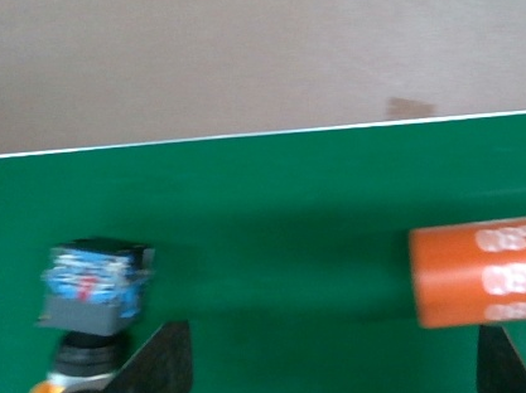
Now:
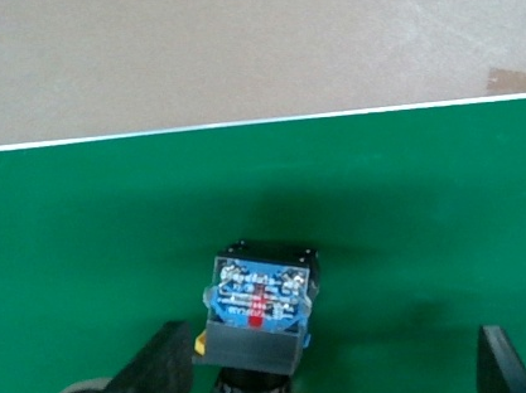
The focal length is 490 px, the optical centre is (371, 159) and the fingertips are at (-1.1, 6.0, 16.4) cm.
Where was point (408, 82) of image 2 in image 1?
[323, 108]
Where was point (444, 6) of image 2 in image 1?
[352, 47]
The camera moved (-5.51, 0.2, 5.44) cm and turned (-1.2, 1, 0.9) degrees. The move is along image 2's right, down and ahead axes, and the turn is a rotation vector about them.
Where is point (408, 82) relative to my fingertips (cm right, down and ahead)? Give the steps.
Same point in image 1: (323, 108)
Lens distortion: small
Without the rotation = (323, 108) rotated by (1.2, -1, -0.9) degrees = (313, 98)
Parallax in x = 313 - 408 = -95 px
Pixels from centre = 313 - 371 = -58 px
Depth = (focal length · move right - pixels from centre · move ahead) / parallax = (490 · (-5.51) - (-58) · 5.44) / (-95) = (-2699.9 - (-315.52)) / (-95) = -2384.38 / (-95) = 25.1 cm
Right of the camera = (x - centre x) · depth / focal length = (408 - 371) · 25.1 / 490 = 1.9 cm
Down from the camera = (y - centre y) · depth / focal length = (82 - 159) · 25.1 / 490 = -3.9 cm
From the fingertips = (right, down, depth) - fingertips = (1.9, -3.9, 25.1) - (-1.1, 6.0, 16.4) = (3.0, -9.9, 8.7) cm
If I closed now, would that point be between the fingertips? no
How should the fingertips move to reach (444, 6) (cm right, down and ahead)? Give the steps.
Same point in image 1: (352, 47)
Lens distortion: small
Without the rotation = (352, 47) rotated by (1.2, -1, -0.9) degrees = (341, 36)
Parallax in x = 341 - 444 = -103 px
Pixels from centre = 341 - 371 = -30 px
Depth = (focal length · move right - pixels from centre · move ahead) / parallax = (490 · (-5.51) - (-30) · 5.44) / (-103) = (-2699.9 - (-163.2)) / (-103) = -2536.7 / (-103) = 24.6 cm
Right of the camera = (x - centre x) · depth / focal length = (444 - 371) · 24.6 / 490 = 3.7 cm
Down from the camera = (y - centre y) · depth / focal length = (6 - 159) · 24.6 / 490 = -7.7 cm
From the fingertips = (right, down, depth) - fingertips = (3.7, -7.7, 24.6) - (-1.1, 6.0, 16.4) = (4.8, -13.7, 8.2) cm
If I closed now, would that point be between the fingertips? no
